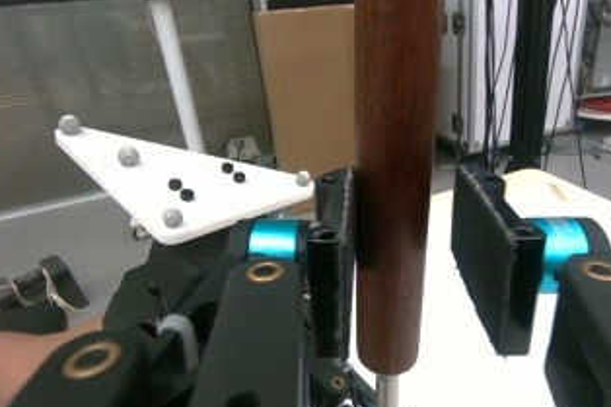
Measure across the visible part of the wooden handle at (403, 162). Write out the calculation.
Physical span ≈ 1.6 cm
Edge pixels: (359, 160), (431, 164)
Apparent span = √((431 − 359)² + (164 − 160)²) = 72 px
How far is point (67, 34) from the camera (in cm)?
207.0
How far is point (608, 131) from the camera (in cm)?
275.1
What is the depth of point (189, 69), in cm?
230.1
